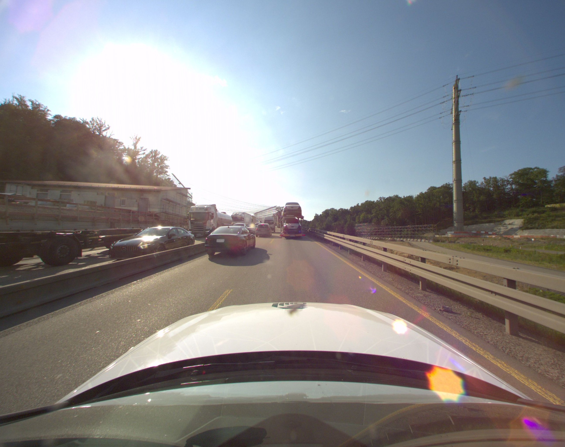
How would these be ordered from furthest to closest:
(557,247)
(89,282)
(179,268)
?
(557,247) → (179,268) → (89,282)

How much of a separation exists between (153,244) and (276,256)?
5346 mm

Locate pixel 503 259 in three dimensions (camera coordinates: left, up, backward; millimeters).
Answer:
(-49276, -8377, -47954)

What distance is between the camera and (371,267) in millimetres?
7490

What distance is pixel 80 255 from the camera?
28.7 feet

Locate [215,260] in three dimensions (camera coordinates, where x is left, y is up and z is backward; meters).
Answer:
(2.94, -1.57, -8.69)

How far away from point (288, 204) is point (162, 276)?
15.9 metres

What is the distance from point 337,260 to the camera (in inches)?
343

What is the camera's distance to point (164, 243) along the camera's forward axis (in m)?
9.72

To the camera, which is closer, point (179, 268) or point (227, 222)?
point (179, 268)

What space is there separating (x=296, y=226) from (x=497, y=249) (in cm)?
9801

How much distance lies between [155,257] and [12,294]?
391cm

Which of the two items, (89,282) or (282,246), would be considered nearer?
(89,282)

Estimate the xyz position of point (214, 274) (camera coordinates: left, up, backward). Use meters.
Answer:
(2.22, -1.58, -6.50)

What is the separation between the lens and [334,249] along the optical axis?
1261cm

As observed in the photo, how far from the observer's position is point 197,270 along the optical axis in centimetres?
703

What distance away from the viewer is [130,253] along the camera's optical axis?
867 centimetres

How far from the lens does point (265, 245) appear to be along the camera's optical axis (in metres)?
15.1

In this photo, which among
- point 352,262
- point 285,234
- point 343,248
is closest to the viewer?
point 352,262

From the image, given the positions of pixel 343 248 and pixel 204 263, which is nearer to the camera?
pixel 204 263

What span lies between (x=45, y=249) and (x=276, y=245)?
10950 mm

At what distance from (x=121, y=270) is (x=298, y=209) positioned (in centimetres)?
1583

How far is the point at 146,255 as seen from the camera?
281 inches
